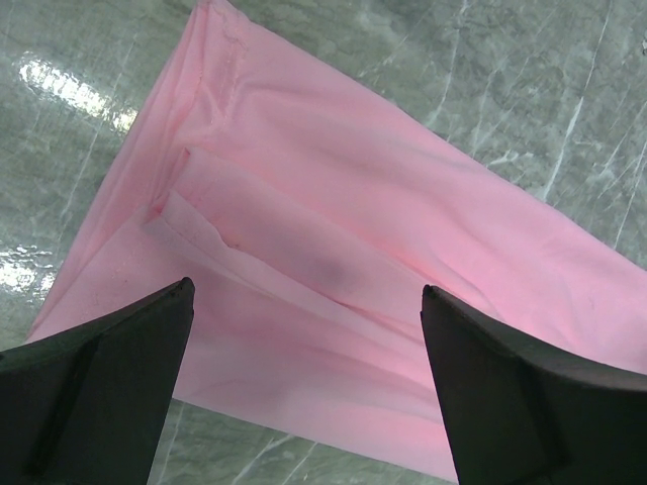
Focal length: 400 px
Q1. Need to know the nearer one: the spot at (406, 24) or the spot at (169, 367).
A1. the spot at (169, 367)

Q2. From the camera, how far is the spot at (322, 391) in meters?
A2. around 0.250 m

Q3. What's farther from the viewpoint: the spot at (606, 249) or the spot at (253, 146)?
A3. the spot at (606, 249)

